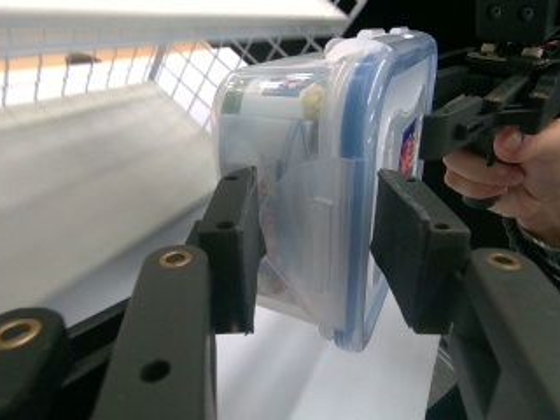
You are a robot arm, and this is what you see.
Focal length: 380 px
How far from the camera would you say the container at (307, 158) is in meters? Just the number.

0.115

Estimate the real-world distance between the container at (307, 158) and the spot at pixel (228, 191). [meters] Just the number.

0.029

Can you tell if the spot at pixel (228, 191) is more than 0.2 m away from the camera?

no

